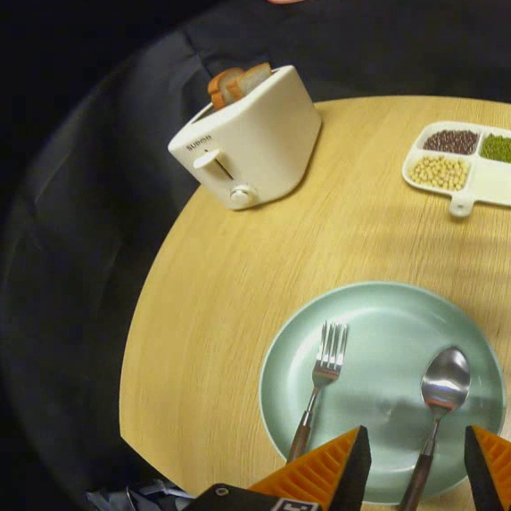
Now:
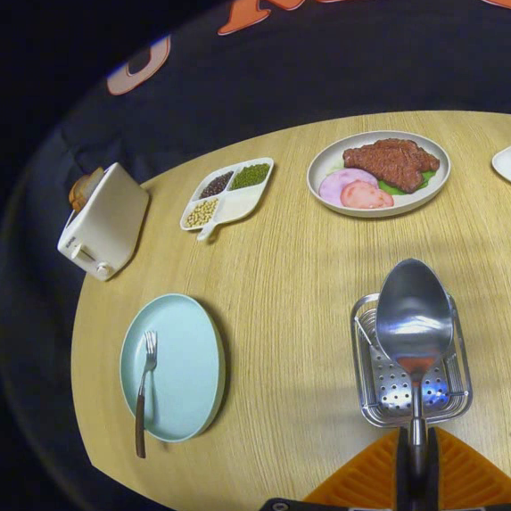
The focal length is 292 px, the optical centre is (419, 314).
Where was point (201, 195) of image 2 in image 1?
[427, 145]
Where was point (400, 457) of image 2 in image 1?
on the gripper
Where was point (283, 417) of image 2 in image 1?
out of view
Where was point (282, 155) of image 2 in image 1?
out of view
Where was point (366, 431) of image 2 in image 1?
out of view
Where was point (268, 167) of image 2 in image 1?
out of view
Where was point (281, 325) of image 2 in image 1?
out of view
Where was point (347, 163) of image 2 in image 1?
out of view
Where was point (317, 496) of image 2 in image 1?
on the gripper
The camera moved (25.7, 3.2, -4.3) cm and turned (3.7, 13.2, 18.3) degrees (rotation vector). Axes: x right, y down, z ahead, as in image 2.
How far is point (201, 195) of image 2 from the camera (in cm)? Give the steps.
Match in image 1: (427, 145)
Lens distortion: too large to triangulate
Depth ≈ 38.7 cm
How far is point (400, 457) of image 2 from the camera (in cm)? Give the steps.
Match in image 1: it moves with the camera, so can't triangulate
Depth ≈ 10.7 cm
